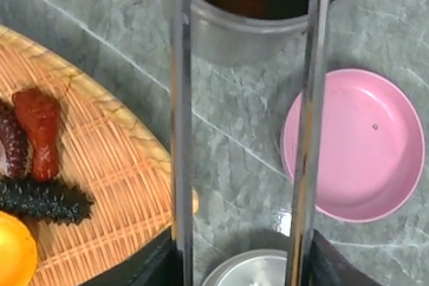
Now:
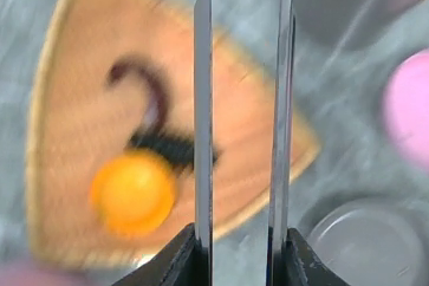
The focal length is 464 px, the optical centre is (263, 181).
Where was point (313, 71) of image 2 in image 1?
[200, 97]
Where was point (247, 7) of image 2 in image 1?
[117, 20]
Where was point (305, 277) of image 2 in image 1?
on the gripper
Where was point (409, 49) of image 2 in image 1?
hidden
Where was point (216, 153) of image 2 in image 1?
[88, 200]
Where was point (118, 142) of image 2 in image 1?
out of view
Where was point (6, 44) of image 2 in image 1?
out of view
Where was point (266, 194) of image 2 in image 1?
hidden
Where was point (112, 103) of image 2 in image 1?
out of view
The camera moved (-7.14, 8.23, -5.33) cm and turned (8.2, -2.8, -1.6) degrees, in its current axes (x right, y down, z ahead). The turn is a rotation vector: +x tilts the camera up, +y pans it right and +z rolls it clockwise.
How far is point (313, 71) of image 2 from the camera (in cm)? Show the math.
Match in image 1: (200, 97)
Lens distortion: small
Corrected for the turn = (200, 97) rotated by (-8.2, 2.8, 1.6) degrees = (225, 163)
Disparity in y = 163 - 71 = 92 px
Pixels from centre = 163 - 181 = -18 px
Depth = (focal length * move down - pixels from centre * move ahead) / disparity = (464 * 8.23 - (-18) * (-5.33)) / 92 = (3818.72 - 95.94) / 92 = 3722.78 / 92 = 40.5 cm
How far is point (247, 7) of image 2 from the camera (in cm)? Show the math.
Match in image 1: (117, 20)
Lens distortion: small
Corrected for the turn = (117, 20) rotated by (-8.2, 2.8, 1.6) degrees = (150, 90)
Disparity in x = 150 - 247 = -97 px
Pixels from centre = 150 - 263 = -113 px
Depth = (focal length * move right - pixels from centre * move ahead) / disparity = (464 * (-7.14) - (-113) * (-5.33)) / (-97) = (-3312.96 - 602.29) / (-97) = -3915.25 / (-97) = 40.4 cm
